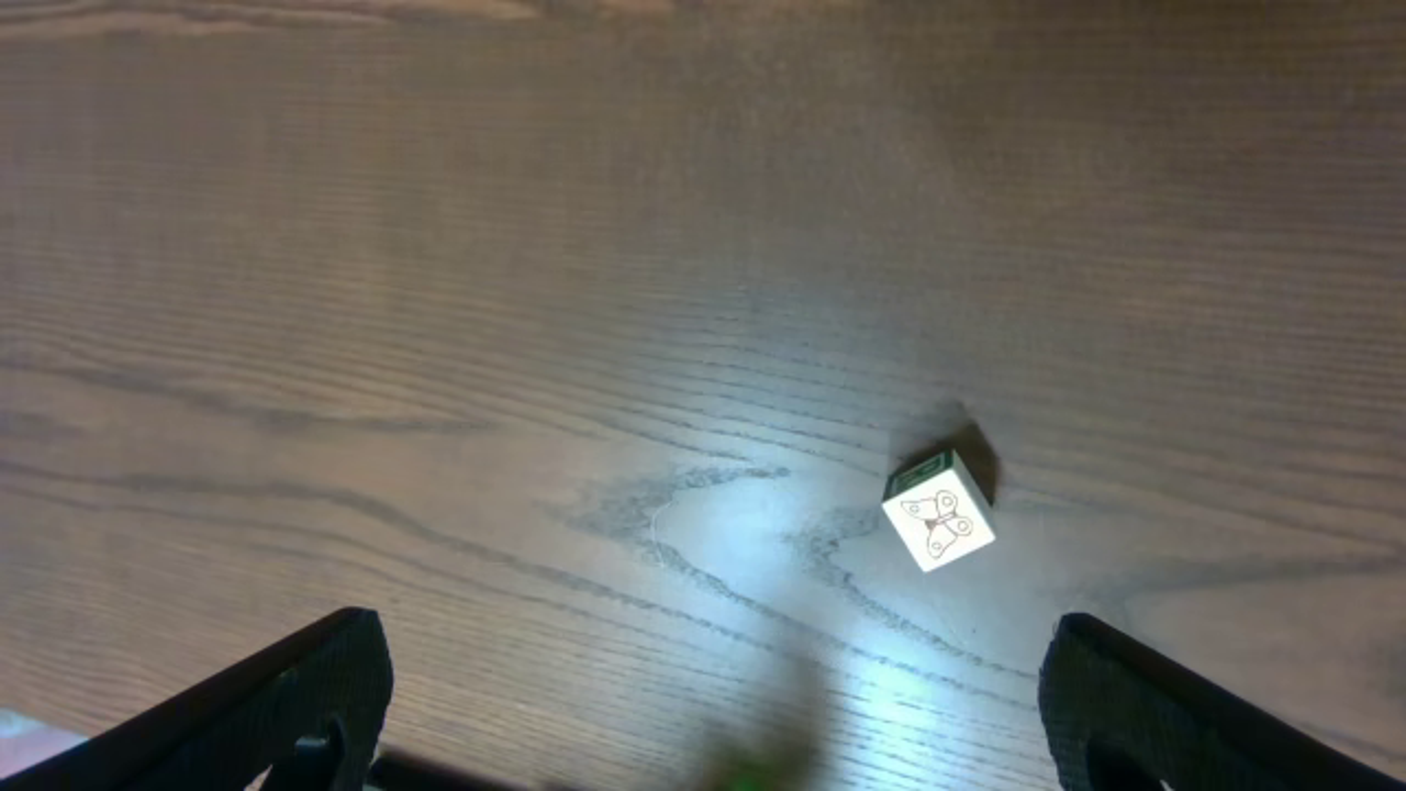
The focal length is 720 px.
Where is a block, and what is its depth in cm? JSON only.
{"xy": [934, 502], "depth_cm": 25.7}
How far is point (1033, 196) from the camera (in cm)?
25.7
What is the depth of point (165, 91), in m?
0.367
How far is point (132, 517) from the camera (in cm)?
43.6
